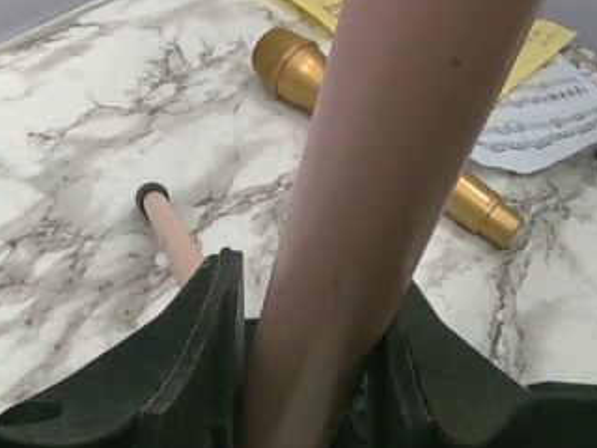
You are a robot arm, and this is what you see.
Operator: Tell me the distance from the viewpoint to pixel (41, 135). Round it.
Robot: 49 cm.
Operator: Tell me the distance from the viewpoint to pixel (422, 135). Round it.
Robot: 8 cm.
Operator: Tell me the distance from the viewpoint to pixel (2, 172). Round it.
Robot: 46 cm.
Operator: Tell me the distance from the viewpoint to pixel (325, 211). Round it.
Robot: 9 cm.
Operator: Tell me the distance from the viewpoint to pixel (222, 94). Round it.
Robot: 55 cm.
Operator: Tell me the distance from the viewpoint to pixel (176, 417). Round it.
Robot: 8 cm.
Operator: What distance is pixel (402, 258) from the camera at? Round it.
Robot: 10 cm.
Operator: how far away is pixel (2, 172) from pixel (41, 135)
Round it.
Robot: 4 cm.
